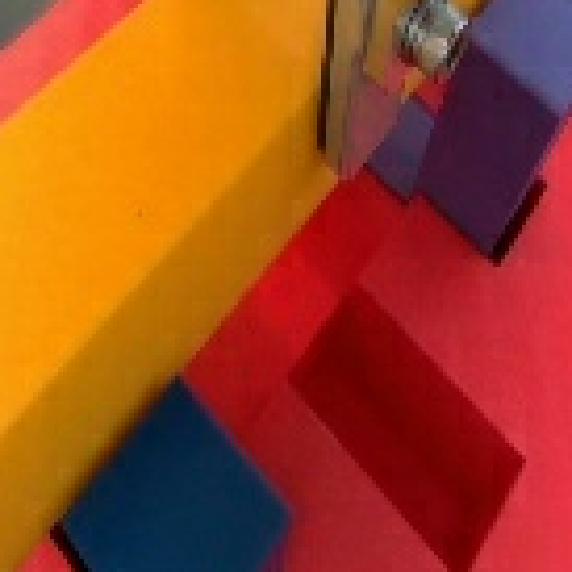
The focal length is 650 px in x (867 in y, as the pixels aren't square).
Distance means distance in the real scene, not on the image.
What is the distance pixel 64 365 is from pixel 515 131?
0.439 ft

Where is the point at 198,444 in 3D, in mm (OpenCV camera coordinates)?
(-17, 23, 130)

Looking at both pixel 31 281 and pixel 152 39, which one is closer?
pixel 31 281

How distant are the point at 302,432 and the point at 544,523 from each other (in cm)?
6.8

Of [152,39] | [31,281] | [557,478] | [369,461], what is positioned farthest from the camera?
[369,461]

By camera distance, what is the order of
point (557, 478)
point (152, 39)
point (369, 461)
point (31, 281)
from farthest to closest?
point (369, 461) > point (557, 478) > point (152, 39) > point (31, 281)

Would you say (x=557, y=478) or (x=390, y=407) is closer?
(x=557, y=478)

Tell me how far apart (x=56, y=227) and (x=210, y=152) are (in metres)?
0.028

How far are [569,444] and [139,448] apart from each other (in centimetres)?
12.9

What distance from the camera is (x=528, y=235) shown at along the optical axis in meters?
0.218

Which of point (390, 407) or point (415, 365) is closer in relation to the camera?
point (415, 365)

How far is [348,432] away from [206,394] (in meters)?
0.060

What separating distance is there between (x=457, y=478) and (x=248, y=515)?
120 millimetres

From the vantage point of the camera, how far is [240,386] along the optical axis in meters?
0.202

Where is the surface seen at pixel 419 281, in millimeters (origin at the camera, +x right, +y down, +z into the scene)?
(42, -1, 209)

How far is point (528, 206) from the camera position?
231mm

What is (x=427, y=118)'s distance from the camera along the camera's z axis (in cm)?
24.3

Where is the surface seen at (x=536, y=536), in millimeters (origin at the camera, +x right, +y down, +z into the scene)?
(68, 51, 186)

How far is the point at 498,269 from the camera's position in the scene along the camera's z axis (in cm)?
21.3

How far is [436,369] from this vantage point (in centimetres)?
20.2

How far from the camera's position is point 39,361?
3.81 inches

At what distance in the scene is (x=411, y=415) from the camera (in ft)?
0.745

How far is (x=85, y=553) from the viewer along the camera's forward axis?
12.2 centimetres
